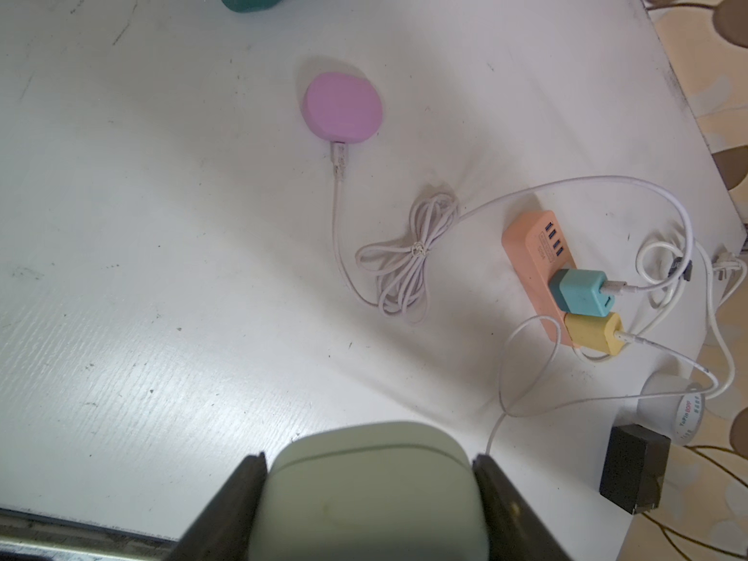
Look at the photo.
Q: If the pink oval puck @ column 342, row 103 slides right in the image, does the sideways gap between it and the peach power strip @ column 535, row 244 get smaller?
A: yes
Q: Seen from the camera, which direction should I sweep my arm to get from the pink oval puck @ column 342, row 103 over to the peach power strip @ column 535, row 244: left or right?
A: right
